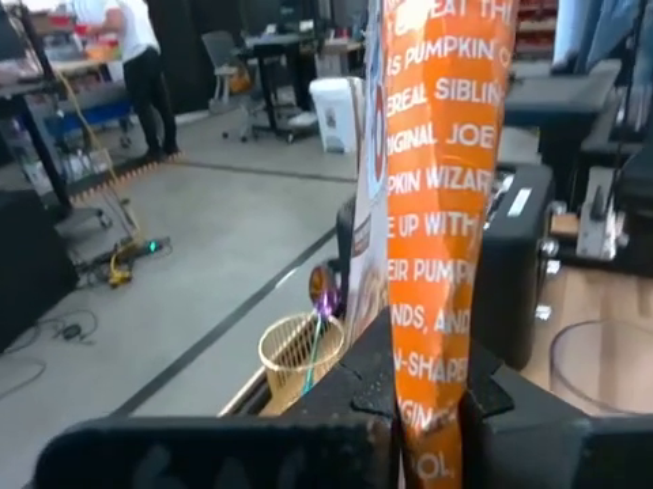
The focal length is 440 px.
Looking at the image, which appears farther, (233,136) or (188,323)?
(233,136)

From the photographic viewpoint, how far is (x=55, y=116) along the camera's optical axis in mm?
3089

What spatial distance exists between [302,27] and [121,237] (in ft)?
8.83

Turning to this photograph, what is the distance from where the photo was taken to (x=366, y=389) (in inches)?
2.56

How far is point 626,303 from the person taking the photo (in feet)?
1.75

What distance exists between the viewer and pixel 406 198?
6.6cm

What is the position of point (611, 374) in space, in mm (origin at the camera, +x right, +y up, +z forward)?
(303, -139, 439)

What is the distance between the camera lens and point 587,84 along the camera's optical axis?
1.01m

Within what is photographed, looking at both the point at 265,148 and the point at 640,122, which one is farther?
the point at 265,148

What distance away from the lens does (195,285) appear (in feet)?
7.67

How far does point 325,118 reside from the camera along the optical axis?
3981 millimetres

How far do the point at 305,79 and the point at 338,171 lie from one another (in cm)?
152.4

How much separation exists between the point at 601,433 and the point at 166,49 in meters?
4.94

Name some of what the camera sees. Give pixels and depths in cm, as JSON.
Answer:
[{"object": "person", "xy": [134, 56], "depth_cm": 377.1}, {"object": "narrow orange side panel", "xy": [430, 341], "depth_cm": 6.4}]

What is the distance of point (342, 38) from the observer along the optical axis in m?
4.51

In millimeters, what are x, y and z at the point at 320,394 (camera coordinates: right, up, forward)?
(-1, -22, 64)

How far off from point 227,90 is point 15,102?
224.8cm
